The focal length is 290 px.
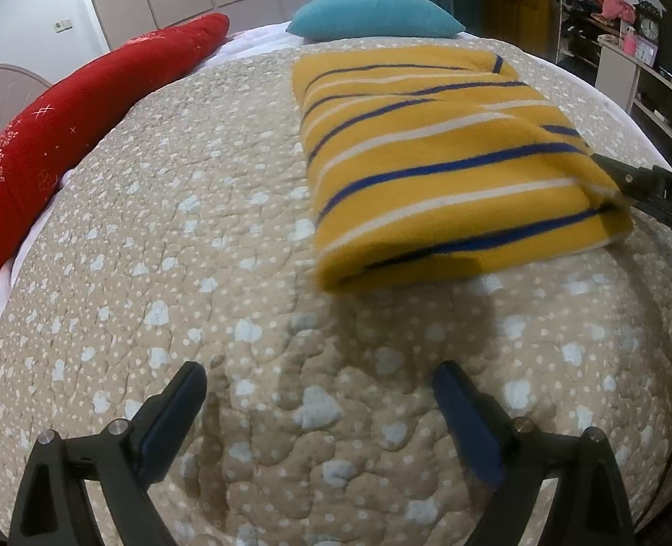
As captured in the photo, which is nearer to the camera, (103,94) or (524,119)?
(524,119)

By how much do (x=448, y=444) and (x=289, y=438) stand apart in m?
0.062

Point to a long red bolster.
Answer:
(62,138)

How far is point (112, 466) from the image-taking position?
42 mm

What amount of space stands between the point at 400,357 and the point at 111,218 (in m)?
0.268

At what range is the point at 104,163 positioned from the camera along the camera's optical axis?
28.2 centimetres

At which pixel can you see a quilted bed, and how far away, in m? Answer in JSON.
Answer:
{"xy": [229, 247], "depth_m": 0.166}

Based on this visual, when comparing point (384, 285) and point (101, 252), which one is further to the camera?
point (101, 252)

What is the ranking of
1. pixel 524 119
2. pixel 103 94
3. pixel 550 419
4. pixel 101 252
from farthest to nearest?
pixel 103 94, pixel 101 252, pixel 524 119, pixel 550 419

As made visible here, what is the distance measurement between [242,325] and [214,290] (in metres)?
0.030

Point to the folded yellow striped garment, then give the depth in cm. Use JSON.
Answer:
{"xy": [443, 166], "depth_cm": 11.4}

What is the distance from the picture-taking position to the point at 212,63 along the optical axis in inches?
23.54

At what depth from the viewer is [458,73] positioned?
0.166m

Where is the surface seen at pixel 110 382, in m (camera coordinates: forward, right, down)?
(0.116, -0.122, 0.060)

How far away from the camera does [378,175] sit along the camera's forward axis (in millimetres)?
117

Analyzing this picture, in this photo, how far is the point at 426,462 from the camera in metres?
0.088

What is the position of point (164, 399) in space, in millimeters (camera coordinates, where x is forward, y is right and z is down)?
(78, -56, 42)

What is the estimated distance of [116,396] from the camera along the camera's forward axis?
0.111 meters

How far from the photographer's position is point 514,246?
0.119 metres

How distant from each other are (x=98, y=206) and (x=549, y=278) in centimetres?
38.1
